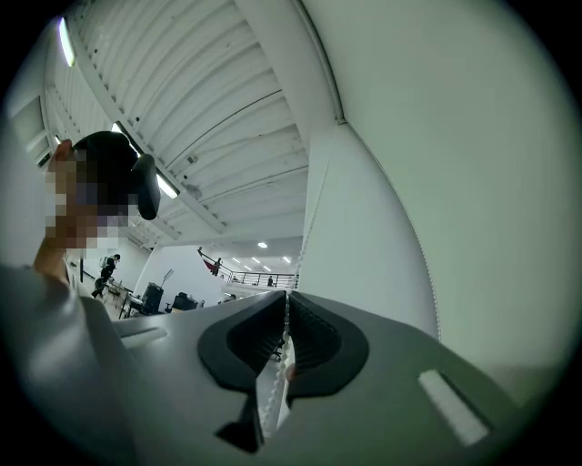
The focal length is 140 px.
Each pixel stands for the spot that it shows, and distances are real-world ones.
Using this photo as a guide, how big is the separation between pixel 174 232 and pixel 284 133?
3.384m

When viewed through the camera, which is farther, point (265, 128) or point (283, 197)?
point (283, 197)

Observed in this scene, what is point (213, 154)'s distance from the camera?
47.46 inches

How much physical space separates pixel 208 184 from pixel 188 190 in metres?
0.398

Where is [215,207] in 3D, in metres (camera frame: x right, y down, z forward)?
(-1.152, -0.332, 1.895)

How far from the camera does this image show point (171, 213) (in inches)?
86.00

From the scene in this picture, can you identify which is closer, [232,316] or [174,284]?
[232,316]

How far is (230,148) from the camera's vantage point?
1.148m

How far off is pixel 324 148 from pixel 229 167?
120.7 cm

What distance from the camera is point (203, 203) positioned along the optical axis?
1.860 metres

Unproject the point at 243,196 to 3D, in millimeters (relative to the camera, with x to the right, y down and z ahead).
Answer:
(-610, -415, 1650)

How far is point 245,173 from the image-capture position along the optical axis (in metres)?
1.373

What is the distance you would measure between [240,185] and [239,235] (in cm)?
82.2

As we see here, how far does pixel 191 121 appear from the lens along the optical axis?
904 mm

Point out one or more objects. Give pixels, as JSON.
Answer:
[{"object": "chain", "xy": [286, 319]}]

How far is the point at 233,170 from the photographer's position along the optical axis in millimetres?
1358

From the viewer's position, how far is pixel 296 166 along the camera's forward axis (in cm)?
124.3

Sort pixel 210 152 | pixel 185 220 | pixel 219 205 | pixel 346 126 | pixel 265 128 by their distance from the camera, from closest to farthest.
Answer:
pixel 346 126, pixel 265 128, pixel 210 152, pixel 219 205, pixel 185 220
